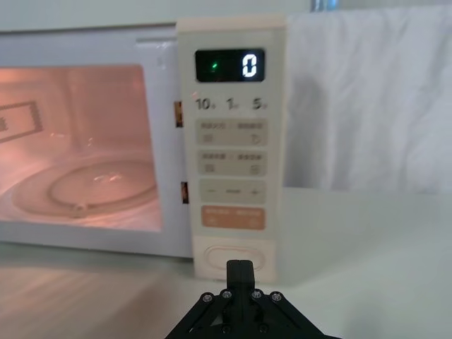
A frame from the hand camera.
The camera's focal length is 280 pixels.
Width of the display at <217, 65> please. I need it in inches. Leave out the unit.
0.9
How big is the display at <217, 65> along its longest side? I need it in inches. Leave out the unit.
2.0
From this vantage point, how far off is the button at <222, 191>? I need it in inches. Leave out the unit.
9.6
What's the physical length of the button at <222, 191>? I need it in inches. Leave out the unit.
2.3
How far back from the lens is the display at <217, 65>? I need it in inches. Leave out the unit.
8.1
